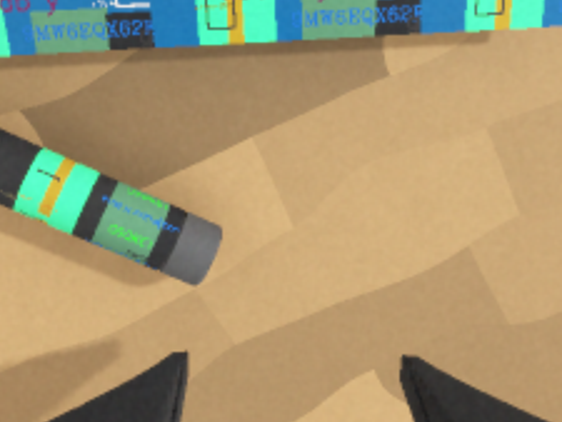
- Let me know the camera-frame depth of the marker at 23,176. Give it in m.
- Estimated at 0.176 metres.
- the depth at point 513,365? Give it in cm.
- Somewhere near 22.8 centimetres.
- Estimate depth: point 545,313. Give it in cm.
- Its depth is about 22.0 centimetres.
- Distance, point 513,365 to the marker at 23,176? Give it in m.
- That's roughly 0.163 metres.
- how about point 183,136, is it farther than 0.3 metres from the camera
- no
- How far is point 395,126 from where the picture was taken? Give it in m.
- Close to 0.193 metres.
